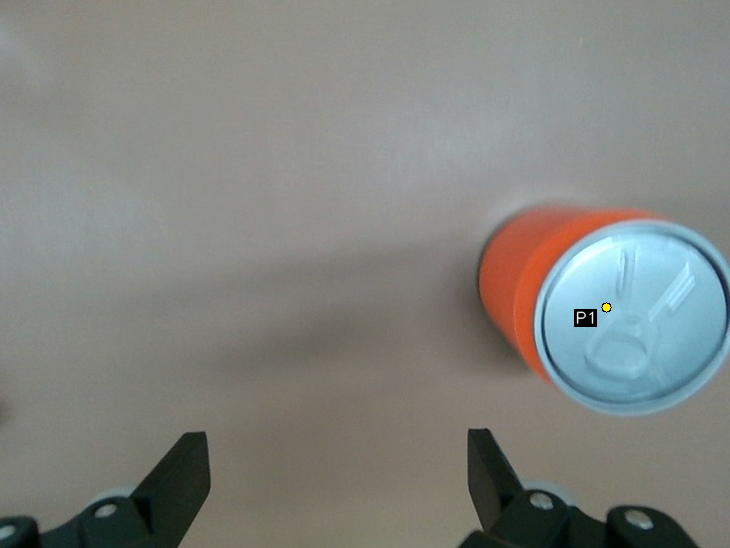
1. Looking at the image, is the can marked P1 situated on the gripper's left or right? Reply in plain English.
With the gripper as reference, the can marked P1 sits to the right.
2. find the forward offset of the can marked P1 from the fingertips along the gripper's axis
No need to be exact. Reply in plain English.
To be level with the can marked P1, the gripper must still advance 20cm.
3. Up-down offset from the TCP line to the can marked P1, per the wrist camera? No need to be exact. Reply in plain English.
On the wrist cam picture, the can marked P1 is away from where the fingers aim, vertically, by 1cm up.
